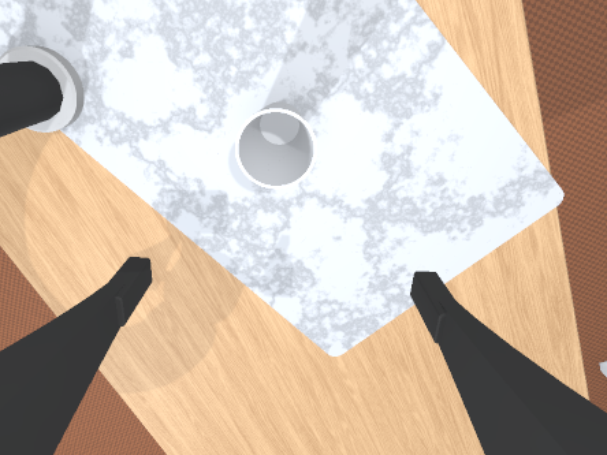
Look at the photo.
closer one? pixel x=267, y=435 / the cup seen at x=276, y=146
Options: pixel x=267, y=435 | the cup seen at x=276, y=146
the cup seen at x=276, y=146

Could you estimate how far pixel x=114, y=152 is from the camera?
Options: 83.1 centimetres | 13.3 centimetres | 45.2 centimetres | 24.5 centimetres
45.2 centimetres

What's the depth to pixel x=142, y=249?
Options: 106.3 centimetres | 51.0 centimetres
51.0 centimetres

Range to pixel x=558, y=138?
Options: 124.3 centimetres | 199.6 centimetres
124.3 centimetres

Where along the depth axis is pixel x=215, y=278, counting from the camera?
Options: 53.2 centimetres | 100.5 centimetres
53.2 centimetres

